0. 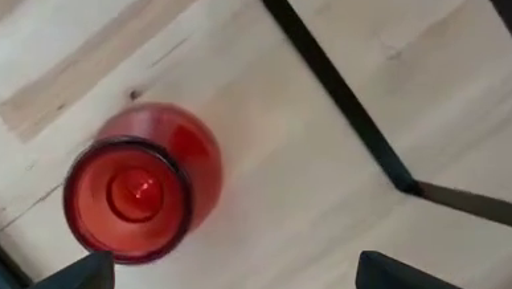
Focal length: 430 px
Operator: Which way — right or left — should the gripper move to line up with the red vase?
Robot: left
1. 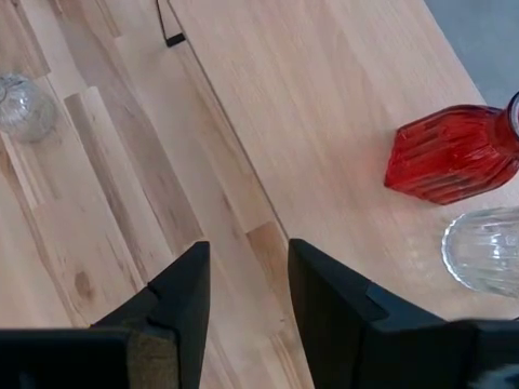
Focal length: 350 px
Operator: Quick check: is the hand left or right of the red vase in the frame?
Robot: left
